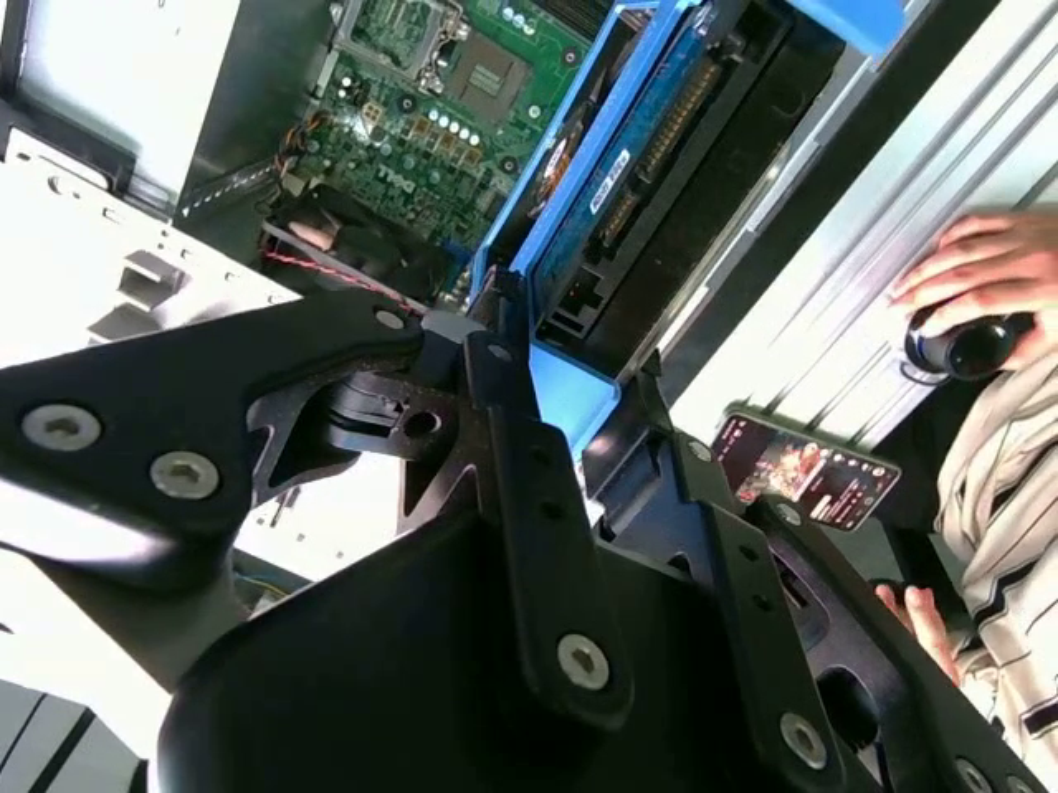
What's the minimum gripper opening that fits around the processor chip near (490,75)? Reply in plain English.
The estimated width of the processor chip near (490,75) is 4.3 cm.
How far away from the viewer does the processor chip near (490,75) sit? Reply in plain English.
The depth of the processor chip near (490,75) is 40.7 cm.
